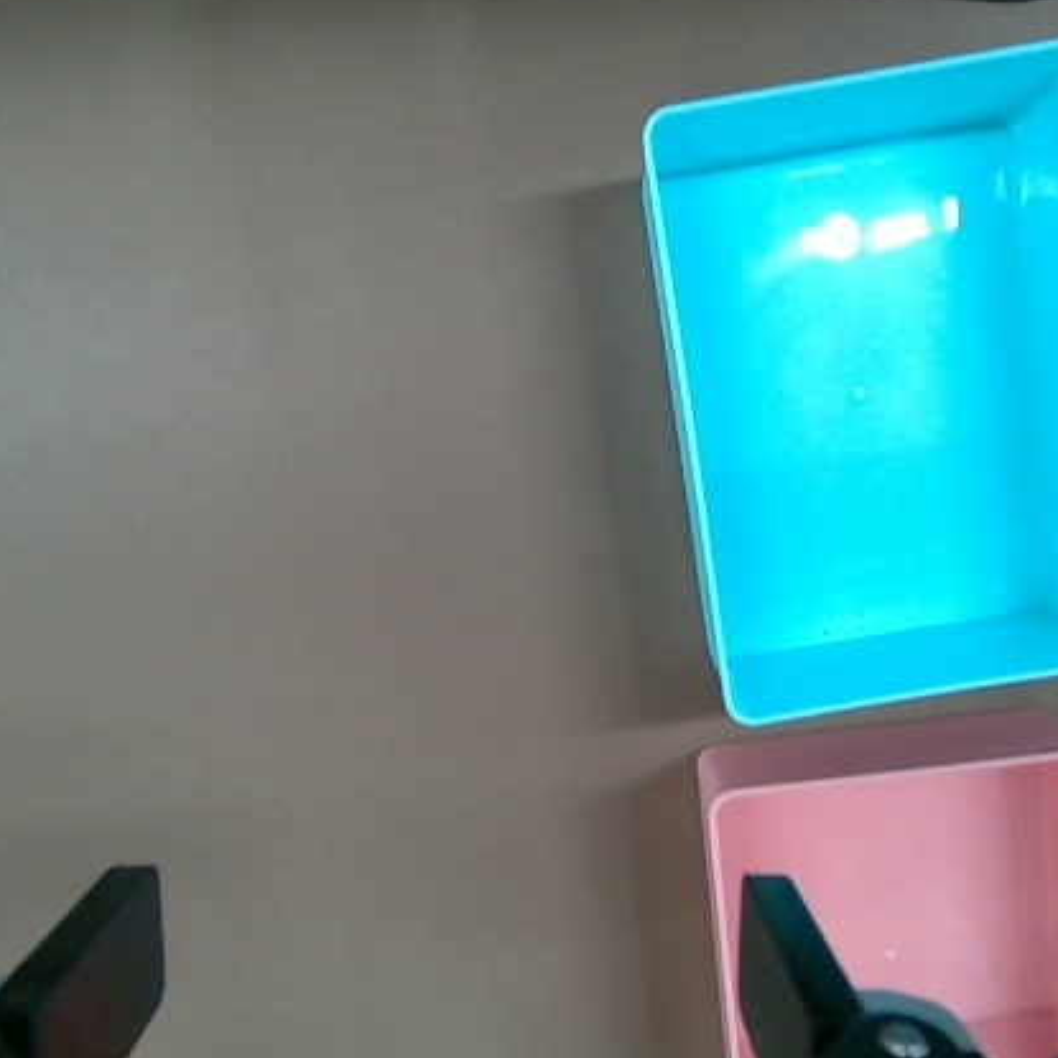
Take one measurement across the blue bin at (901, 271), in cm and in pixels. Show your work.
Physical size ≈ 32.0 cm
Edges: (876, 72), (965, 687)
Size in the image = √((965 − 876)² + (687 − 72)²) = 621 px
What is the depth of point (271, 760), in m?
0.63
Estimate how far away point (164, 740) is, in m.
0.63
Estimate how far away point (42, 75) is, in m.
0.58
